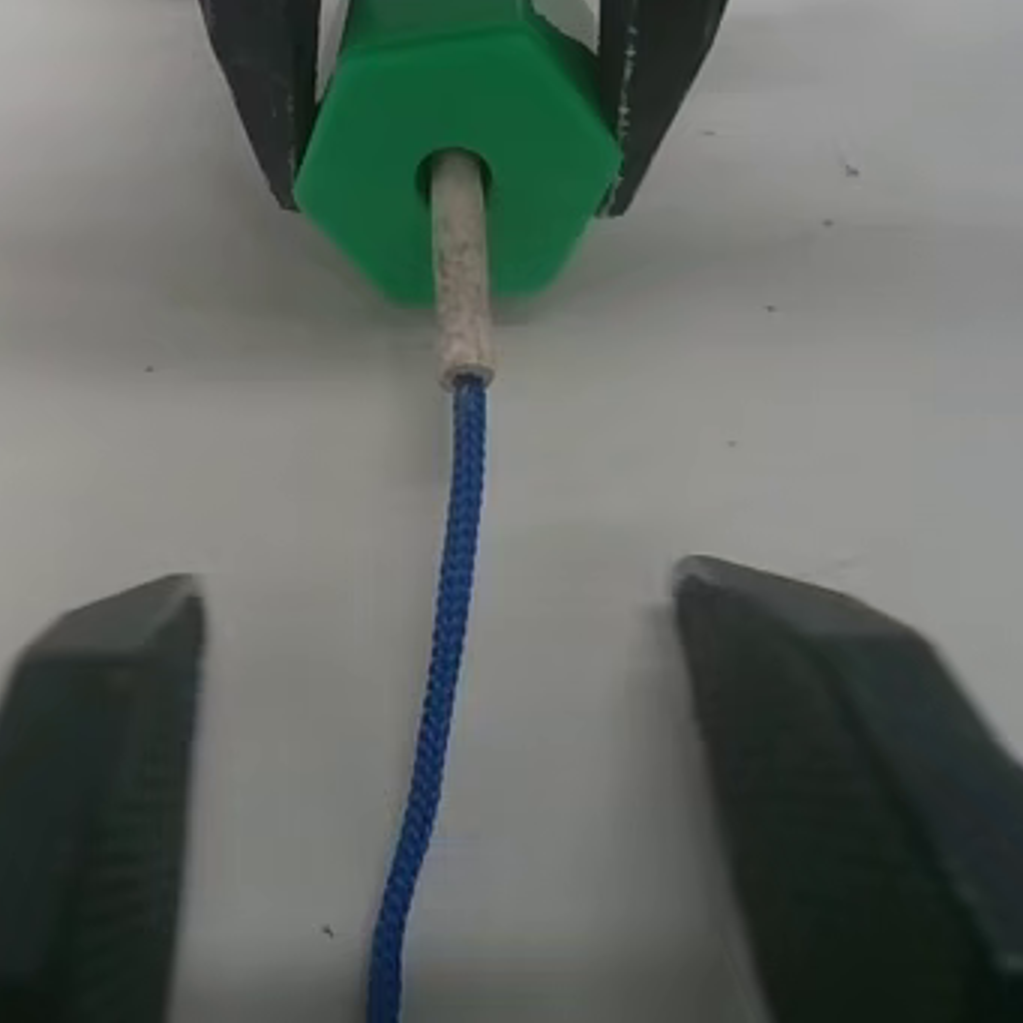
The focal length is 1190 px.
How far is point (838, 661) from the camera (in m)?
0.07
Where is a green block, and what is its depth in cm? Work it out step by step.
Position in the image: (466, 58)
Edge pixels: (335, 74), (616, 151)
Size in the image = √((616 − 335)² + (151 − 74)²) = 291 px
Actual size ≈ 2.6 cm
Distance = focal length × actual size / size in the image = 1190 × 2.6 / 291 = 10.6 cm
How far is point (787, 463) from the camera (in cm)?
10.9
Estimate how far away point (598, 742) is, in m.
0.10
